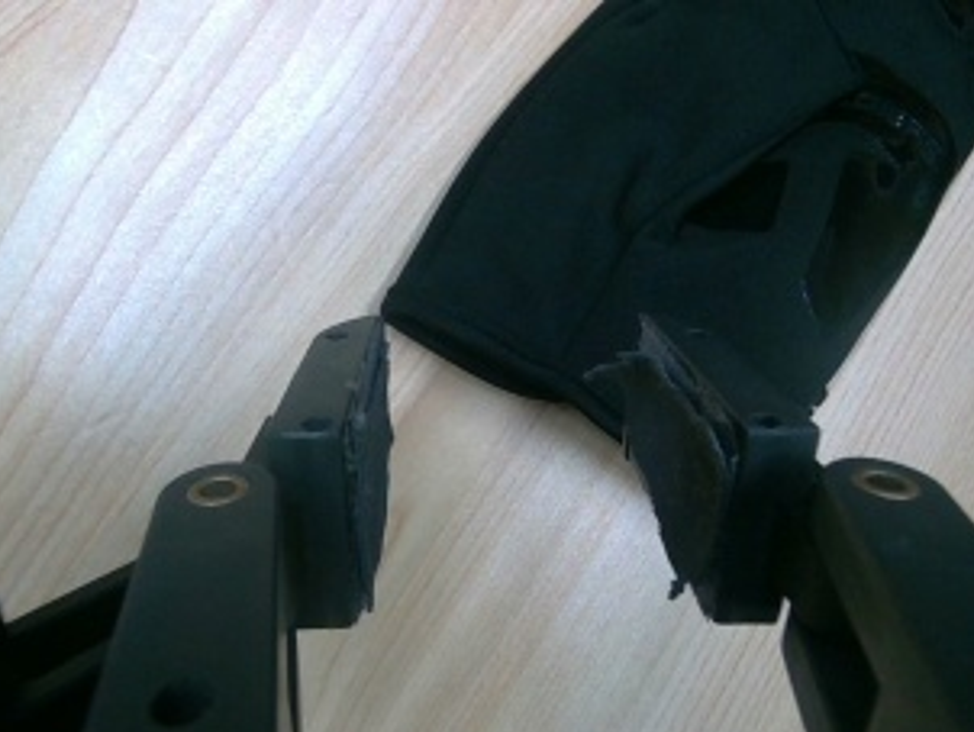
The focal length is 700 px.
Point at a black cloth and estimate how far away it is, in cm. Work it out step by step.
Position in the image: (707, 169)
Edges: (550, 65), (897, 270)
Apparent span = √((897 - 550)² + (270 - 65)²) = 403 px
Physical span ≈ 9.8 cm
Depth = focal length × physical span / apparent span = 700 × 9.8 / 403 = 17.0 cm
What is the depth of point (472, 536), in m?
0.158
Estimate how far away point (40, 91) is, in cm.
16.2
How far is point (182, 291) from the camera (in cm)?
15.9
